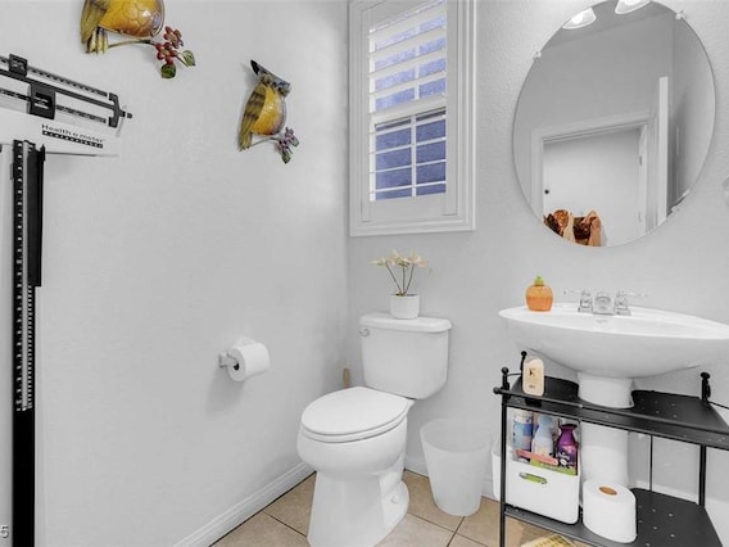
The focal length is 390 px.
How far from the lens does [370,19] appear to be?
2033 millimetres

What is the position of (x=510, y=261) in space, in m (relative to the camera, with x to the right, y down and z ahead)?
(0.62, -0.05, 1.70)

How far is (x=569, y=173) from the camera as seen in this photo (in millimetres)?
1587

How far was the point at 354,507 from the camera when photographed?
142 centimetres

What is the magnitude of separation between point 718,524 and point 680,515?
20 cm

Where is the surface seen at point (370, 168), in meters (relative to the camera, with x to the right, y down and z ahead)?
(0.03, -0.55, 2.07)

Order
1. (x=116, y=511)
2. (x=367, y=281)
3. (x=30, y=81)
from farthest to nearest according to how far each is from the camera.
1. (x=367, y=281)
2. (x=116, y=511)
3. (x=30, y=81)

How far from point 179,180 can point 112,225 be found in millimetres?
274

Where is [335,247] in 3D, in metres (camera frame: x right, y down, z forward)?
(-0.15, -0.14, 2.06)

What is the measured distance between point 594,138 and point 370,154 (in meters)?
1.00

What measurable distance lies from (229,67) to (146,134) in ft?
1.53

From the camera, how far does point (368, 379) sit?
1836mm

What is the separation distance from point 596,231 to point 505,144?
1.68 ft

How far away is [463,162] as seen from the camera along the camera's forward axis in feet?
5.82

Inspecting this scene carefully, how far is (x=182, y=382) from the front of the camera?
52.4 inches

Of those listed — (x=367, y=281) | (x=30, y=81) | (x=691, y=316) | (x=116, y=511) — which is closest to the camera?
(x=30, y=81)

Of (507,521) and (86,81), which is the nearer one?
(86,81)

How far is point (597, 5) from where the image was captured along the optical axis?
1.52 meters

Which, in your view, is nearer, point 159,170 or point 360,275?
point 159,170

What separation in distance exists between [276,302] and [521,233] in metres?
1.09

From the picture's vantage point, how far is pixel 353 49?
6.80 ft

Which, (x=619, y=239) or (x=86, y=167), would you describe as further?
(x=619, y=239)

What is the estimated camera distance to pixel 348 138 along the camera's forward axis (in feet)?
6.94
